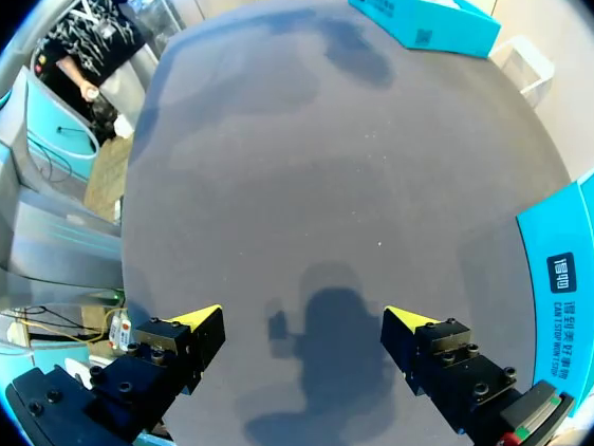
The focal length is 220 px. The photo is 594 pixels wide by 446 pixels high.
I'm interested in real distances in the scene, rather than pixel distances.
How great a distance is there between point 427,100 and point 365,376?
0.425m

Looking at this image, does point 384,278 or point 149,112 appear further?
point 149,112

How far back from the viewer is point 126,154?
146.3 centimetres

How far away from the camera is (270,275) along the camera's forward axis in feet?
0.840

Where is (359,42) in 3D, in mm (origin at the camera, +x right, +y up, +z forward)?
(133, 398, 355)

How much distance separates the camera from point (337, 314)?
23.3 cm

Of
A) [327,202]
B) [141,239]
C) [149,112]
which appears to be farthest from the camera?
[149,112]

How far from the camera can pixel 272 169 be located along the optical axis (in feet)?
0.961

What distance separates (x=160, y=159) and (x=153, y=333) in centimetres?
37.4

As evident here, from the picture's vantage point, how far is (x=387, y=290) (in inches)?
9.10

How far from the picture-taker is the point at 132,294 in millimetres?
278

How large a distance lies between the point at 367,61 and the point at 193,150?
36.0 cm

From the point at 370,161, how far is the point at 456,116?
7.90 inches

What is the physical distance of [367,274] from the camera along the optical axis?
24.0 centimetres

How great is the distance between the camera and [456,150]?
0.858ft

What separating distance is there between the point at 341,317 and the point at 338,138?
0.760 ft

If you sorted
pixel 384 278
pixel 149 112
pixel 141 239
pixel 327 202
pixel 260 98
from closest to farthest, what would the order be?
pixel 384 278 → pixel 327 202 → pixel 141 239 → pixel 260 98 → pixel 149 112

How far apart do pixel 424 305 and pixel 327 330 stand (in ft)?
0.391

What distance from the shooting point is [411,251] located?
0.238m

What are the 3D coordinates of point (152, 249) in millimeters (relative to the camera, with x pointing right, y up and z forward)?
(-224, -40, 291)

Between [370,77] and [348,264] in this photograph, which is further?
[370,77]

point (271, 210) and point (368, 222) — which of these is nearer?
point (368, 222)

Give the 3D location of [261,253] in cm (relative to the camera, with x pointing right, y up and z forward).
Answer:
(-4.3, -3.6, 26.5)
